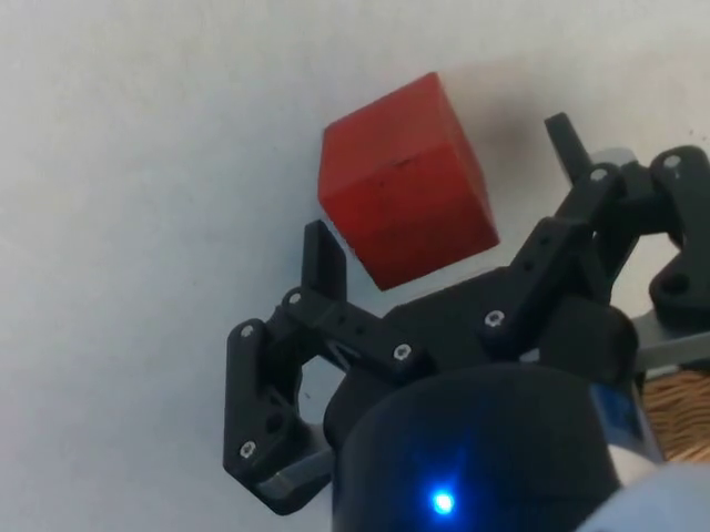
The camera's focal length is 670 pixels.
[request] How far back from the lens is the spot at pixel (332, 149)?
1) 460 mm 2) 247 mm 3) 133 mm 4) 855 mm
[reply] 2
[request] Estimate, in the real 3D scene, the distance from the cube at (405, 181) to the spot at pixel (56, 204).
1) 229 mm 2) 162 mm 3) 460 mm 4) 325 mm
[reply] 2
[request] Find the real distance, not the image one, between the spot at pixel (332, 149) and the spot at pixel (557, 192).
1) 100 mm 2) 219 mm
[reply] 1
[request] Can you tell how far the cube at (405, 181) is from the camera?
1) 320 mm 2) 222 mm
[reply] 2
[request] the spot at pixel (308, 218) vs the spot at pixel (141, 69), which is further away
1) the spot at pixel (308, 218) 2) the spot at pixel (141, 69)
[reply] 1
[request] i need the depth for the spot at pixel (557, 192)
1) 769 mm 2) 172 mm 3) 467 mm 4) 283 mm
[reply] 4
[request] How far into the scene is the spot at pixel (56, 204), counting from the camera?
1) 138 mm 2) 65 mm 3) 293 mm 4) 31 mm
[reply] 3
